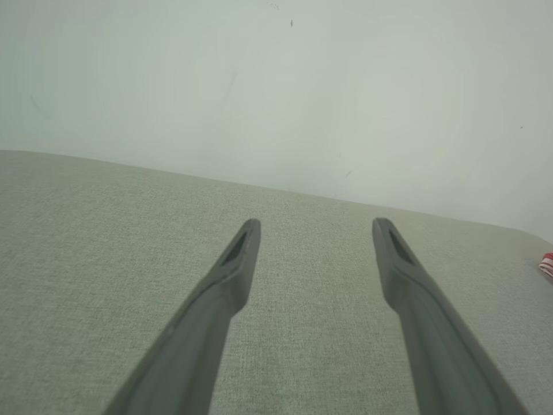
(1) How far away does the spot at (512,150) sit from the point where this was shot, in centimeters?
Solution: 59.0 centimeters
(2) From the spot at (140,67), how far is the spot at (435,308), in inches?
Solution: 22.6 inches
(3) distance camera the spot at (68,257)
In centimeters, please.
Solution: 23.9 centimeters
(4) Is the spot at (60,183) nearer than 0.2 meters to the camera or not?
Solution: No
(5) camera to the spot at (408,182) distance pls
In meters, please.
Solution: 0.617 meters
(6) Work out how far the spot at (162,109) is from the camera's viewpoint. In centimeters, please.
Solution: 53.0 centimeters
